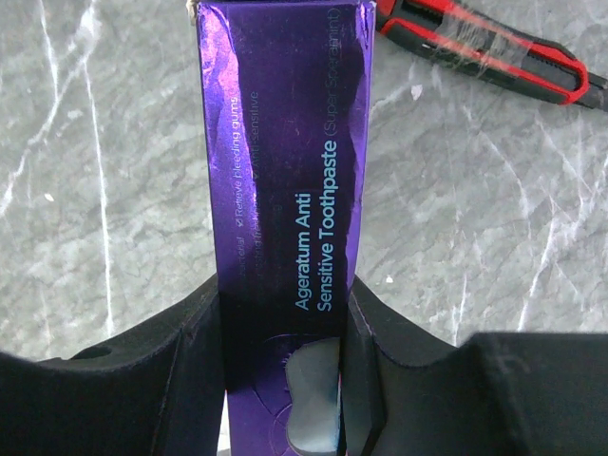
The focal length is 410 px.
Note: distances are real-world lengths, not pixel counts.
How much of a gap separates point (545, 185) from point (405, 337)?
0.789 ft

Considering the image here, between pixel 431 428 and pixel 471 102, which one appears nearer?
pixel 431 428

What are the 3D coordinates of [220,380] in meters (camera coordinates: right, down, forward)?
(-0.023, 0.042, 0.114)

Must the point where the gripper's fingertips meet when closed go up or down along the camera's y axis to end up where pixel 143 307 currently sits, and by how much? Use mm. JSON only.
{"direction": "down", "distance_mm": 33}

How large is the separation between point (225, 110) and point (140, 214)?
19.0 cm

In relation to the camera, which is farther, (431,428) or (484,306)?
(484,306)

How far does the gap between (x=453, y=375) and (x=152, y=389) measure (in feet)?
0.154

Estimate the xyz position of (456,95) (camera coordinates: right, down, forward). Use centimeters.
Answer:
(9.8, -8.5, 26.3)

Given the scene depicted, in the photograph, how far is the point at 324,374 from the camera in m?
0.113

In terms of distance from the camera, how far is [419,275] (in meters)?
0.273

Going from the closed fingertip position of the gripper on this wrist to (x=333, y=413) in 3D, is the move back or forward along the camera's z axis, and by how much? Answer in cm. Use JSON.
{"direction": "back", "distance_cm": 3.2}

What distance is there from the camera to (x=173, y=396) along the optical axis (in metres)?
0.073

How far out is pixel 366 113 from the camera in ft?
0.302

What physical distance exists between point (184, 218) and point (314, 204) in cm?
18.2

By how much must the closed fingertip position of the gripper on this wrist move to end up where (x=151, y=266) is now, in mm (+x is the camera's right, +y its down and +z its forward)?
(-92, 7, 115)

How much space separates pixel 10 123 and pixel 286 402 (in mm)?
249

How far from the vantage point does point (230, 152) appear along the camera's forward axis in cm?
9.5

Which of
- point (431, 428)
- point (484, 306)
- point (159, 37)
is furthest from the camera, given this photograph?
point (484, 306)

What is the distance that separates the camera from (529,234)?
274mm

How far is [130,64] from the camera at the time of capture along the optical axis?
25.1cm

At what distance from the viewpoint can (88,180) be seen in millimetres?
257

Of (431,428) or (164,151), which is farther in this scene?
(164,151)

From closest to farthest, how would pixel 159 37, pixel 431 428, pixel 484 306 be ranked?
1. pixel 431 428
2. pixel 159 37
3. pixel 484 306

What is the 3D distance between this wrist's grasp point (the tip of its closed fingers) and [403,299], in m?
0.147

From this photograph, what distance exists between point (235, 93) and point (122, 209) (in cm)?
19.7

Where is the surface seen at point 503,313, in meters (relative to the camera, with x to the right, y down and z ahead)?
(0.135, 0.058, 0.279)

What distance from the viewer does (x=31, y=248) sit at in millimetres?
260
